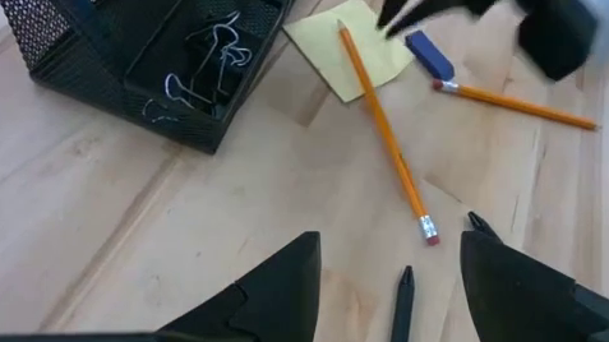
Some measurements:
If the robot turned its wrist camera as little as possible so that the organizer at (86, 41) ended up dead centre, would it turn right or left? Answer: left
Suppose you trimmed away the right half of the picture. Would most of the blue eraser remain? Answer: no
